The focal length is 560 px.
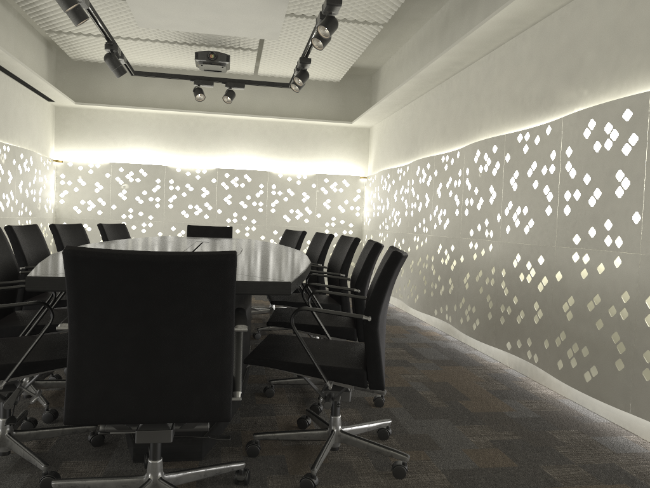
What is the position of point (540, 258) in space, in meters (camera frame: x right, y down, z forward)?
(1.19, 0.08, 3.12)

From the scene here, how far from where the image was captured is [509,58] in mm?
3544

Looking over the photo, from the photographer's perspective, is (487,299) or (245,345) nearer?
(245,345)

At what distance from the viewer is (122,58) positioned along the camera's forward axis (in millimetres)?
4325

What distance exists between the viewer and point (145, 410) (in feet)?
4.66

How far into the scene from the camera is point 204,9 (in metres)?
3.59

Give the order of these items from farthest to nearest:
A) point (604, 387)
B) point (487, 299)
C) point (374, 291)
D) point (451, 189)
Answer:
point (451, 189) → point (487, 299) → point (604, 387) → point (374, 291)

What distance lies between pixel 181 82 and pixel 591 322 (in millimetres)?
5508

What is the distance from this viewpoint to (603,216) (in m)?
2.52

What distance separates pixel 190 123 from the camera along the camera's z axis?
22.0ft

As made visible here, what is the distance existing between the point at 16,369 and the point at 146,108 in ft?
17.1

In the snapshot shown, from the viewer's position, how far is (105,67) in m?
6.50

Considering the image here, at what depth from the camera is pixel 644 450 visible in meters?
2.19

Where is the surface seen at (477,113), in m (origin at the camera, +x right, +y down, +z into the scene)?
(1.08, -0.92, 3.98)

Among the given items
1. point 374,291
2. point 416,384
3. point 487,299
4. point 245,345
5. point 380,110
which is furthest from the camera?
point 380,110

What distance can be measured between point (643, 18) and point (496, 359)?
2085 millimetres

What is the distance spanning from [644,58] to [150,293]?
223 cm

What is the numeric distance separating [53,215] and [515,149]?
16.7 ft

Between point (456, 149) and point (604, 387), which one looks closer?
point (604, 387)

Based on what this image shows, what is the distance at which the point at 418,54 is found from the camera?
5.29 metres

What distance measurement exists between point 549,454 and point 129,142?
5804 mm

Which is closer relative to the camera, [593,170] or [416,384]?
[593,170]

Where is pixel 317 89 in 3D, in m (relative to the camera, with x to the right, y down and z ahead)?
(-0.09, -1.89, 6.93)
